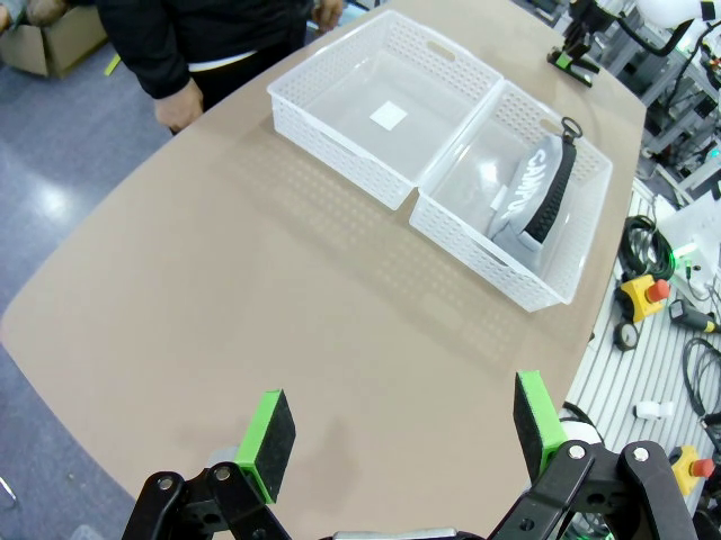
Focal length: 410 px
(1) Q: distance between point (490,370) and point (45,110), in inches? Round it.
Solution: ~86 inches
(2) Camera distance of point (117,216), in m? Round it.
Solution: ~0.42 meters
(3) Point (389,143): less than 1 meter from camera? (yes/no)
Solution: Yes
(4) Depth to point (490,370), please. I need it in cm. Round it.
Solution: ~45 centimeters
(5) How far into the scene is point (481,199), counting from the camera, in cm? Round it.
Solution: ~53 centimeters
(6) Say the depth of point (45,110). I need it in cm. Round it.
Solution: ~144 centimeters
